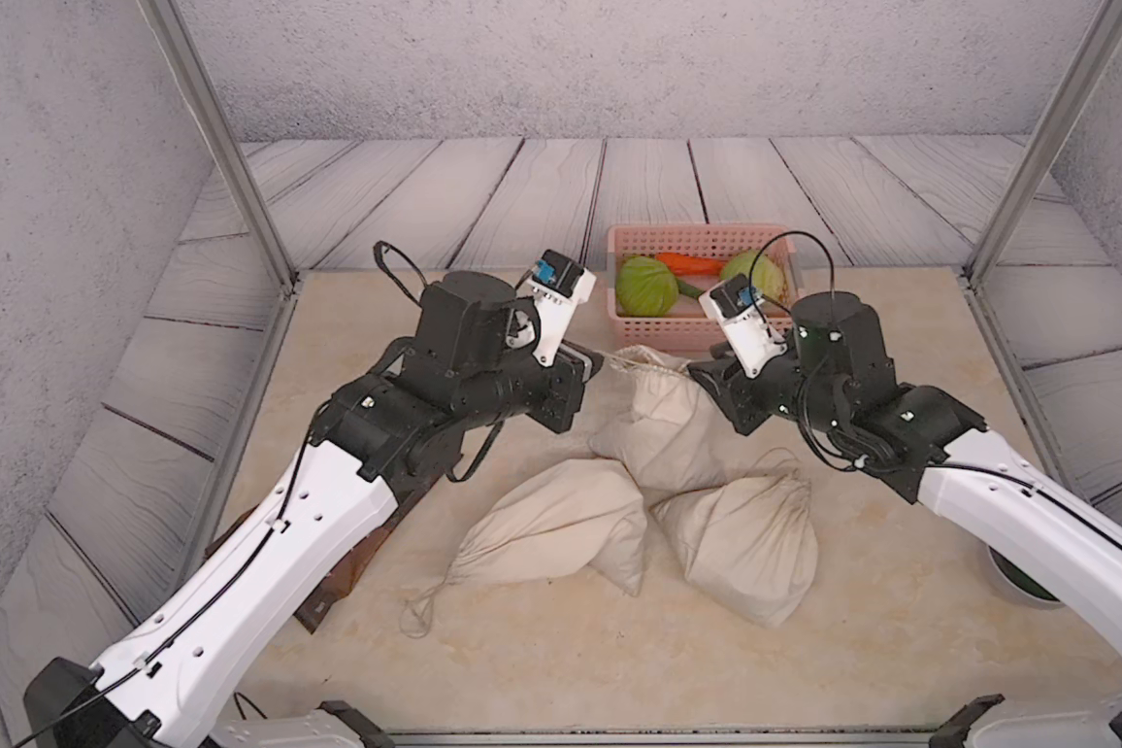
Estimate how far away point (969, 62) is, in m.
0.990
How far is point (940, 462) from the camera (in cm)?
52.7
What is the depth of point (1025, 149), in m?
1.086
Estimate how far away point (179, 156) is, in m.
0.985
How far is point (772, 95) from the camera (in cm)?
102.8
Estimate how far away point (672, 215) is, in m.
1.180
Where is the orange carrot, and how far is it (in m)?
(677, 261), 1.231 m
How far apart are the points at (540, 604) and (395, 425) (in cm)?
47.5
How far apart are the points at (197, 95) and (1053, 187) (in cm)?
122.1
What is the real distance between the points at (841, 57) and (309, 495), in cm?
87.6
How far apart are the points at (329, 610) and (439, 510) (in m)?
0.172
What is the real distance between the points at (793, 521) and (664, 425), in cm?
19.3
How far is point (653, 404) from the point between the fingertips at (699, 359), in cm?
6.9
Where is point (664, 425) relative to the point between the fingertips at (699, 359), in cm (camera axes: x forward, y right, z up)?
1.2, -3.6, -7.2
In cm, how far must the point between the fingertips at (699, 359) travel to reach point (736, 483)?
17.7
